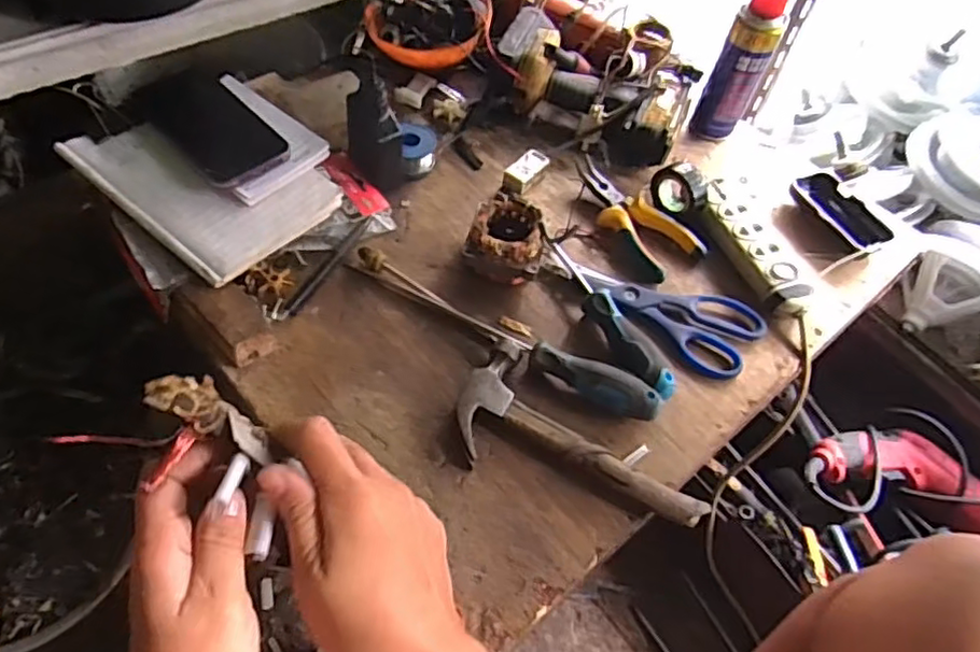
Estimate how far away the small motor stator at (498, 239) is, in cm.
64.8
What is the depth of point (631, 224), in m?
0.683
